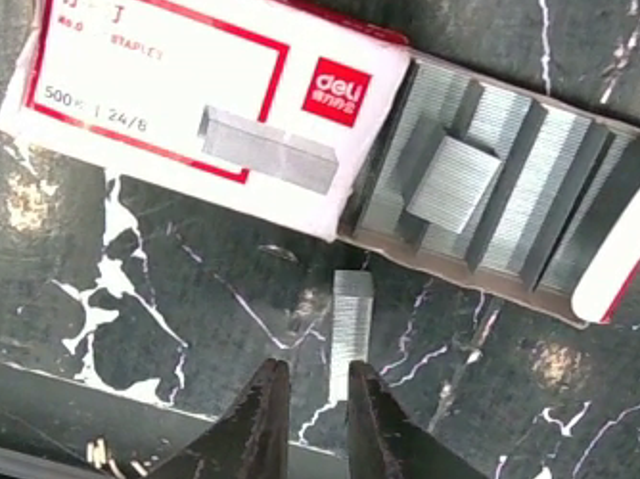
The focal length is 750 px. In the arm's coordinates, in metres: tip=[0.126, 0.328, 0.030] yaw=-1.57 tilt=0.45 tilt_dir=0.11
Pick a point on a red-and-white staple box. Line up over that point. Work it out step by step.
Red-and-white staple box: at (188, 87)
Where the gripper would land: (326, 335)
Error right in the picture ≈ -0.023 m
Error up in the picture ≈ 0.057 m
Picture right, in the arm's axes = (cos(yaw), sin(yaw)) = (cos(-1.57), sin(-1.57)) = (0.001, -1.000)
Picture up, in the arm's axes = (-sin(yaw), cos(yaw)) = (1.000, 0.001)
Move = error right × picture right + error up × picture up = -0.023 × (0.001, -1.000) + 0.057 × (1.000, 0.001) = (0.057, 0.023) m
Goal = tip + move = (0.126, 0.328) + (0.057, 0.023) = (0.183, 0.351) m
Length of the move = √(0.057² + 0.023²) = 0.061 m
Lined up to begin with (within 0.02 m)? 0.061 ≥ 0.02, so no
